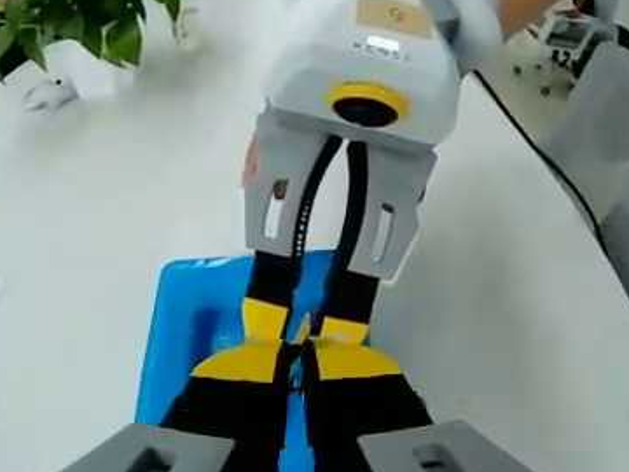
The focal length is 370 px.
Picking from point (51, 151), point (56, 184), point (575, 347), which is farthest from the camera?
point (51, 151)

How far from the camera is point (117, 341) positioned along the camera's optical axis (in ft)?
0.787

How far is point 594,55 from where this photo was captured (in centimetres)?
28.4

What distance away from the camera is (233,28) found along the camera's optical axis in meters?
0.744

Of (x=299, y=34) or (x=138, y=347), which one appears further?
(x=138, y=347)

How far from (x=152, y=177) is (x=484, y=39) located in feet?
1.167

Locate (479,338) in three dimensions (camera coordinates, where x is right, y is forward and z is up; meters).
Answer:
(0.116, 0.236, -0.076)

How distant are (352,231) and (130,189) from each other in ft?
0.946

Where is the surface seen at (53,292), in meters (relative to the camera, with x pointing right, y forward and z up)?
(-0.227, 0.265, -0.061)

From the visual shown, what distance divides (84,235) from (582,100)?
55.1 cm

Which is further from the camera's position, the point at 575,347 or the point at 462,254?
the point at 462,254

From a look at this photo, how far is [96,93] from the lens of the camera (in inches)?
20.67

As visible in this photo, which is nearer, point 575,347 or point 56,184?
point 575,347

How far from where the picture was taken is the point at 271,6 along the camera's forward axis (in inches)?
35.24

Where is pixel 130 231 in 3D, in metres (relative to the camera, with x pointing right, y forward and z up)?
(-0.172, 0.317, -0.001)

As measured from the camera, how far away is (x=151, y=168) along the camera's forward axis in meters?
0.382

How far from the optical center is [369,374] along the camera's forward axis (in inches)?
3.58

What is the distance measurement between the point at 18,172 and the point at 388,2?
0.527m

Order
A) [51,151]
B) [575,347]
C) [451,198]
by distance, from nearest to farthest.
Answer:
[575,347] < [451,198] < [51,151]

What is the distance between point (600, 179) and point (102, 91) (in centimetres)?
73.9

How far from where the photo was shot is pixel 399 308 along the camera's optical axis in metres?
0.259

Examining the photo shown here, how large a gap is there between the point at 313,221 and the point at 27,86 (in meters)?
0.824

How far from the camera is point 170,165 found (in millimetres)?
386
